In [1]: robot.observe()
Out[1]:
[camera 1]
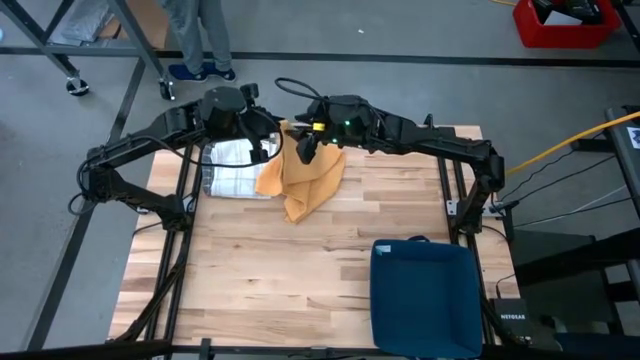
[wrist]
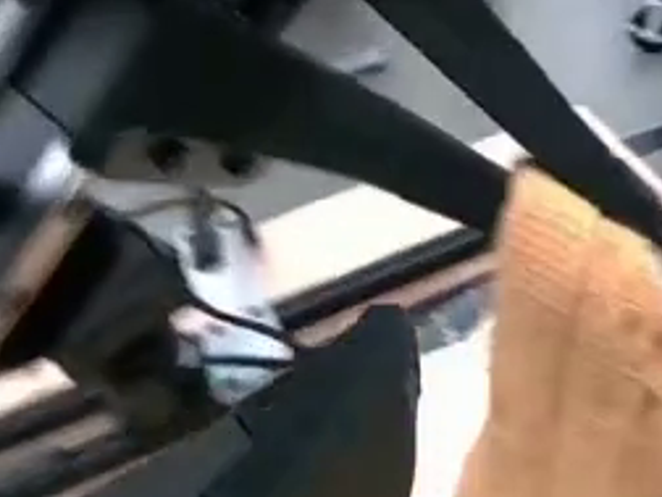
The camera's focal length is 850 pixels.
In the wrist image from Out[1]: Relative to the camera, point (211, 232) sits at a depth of 0.698 m.
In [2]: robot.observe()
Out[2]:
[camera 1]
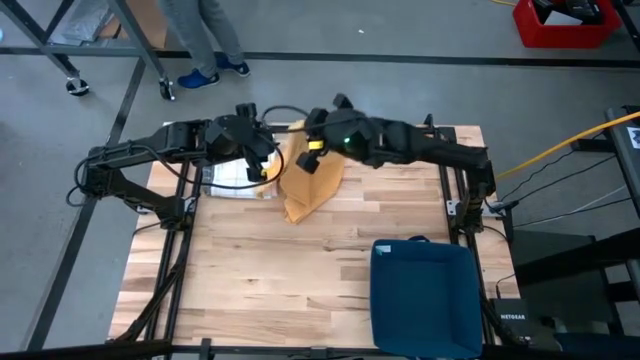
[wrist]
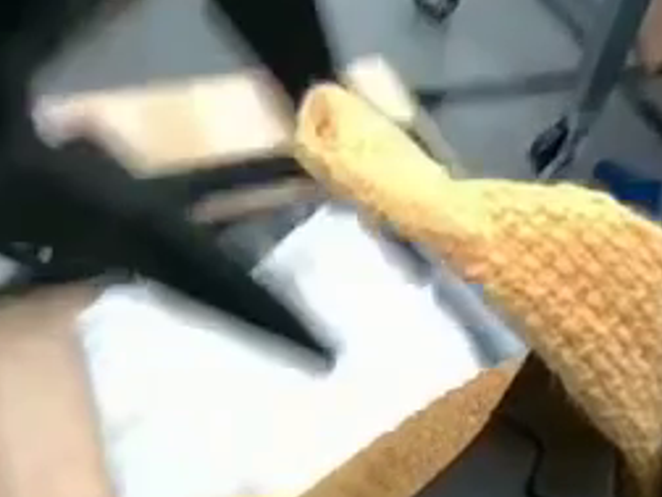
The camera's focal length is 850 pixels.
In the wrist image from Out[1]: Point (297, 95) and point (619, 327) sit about 0.058 m from each other.
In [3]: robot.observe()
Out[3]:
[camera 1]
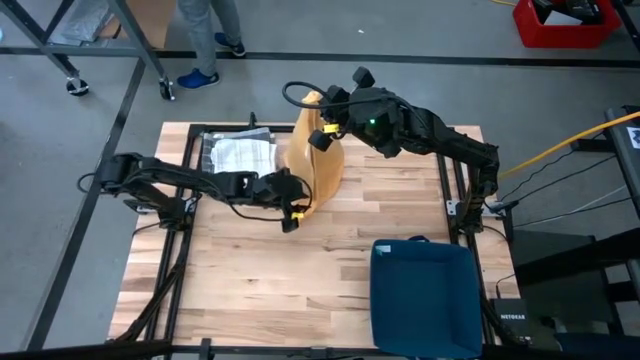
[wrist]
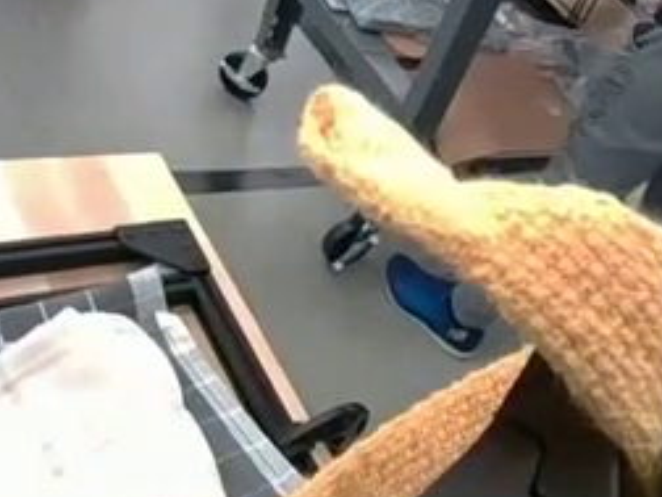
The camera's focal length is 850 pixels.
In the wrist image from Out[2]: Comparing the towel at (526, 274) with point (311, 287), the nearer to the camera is the towel at (526, 274).
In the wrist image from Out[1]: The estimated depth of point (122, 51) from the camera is 0.125 m.
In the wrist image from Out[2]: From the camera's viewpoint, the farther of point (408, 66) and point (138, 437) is point (408, 66).
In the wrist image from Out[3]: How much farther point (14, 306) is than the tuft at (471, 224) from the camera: 0.597 m.
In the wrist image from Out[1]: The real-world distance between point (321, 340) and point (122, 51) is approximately 0.497 m.
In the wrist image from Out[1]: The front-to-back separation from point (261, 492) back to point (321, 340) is 0.549 m.
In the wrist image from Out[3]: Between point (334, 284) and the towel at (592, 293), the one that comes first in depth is the towel at (592, 293).
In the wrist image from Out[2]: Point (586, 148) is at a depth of 1.861 m.
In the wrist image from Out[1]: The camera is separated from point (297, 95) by 0.129 m.
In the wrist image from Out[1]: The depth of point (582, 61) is 2.041 m.
